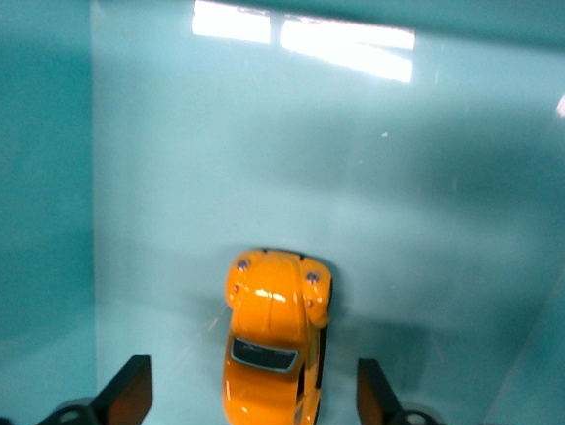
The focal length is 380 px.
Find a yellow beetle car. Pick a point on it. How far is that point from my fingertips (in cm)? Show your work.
Where the fingertips would meet: at (254, 382), depth ~ 16.4 cm
Yellow beetle car: at (273, 356), depth ~ 15.8 cm
Ahead = object depth - fingertip depth = 15.8 - 16.4 = -0.6 cm
Right of the fingertips ~ 0.8 cm
Down from the fingertips ~ -1.3 cm
Straight-line distance = sqrt(ahead**2 + right**2 + down**2) = sqrt((-0.6)**2 + 0.8**2 + (-1.3)**2) = 1.6 cm
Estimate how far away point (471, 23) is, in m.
0.129
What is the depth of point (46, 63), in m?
0.157
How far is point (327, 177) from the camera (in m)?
0.164
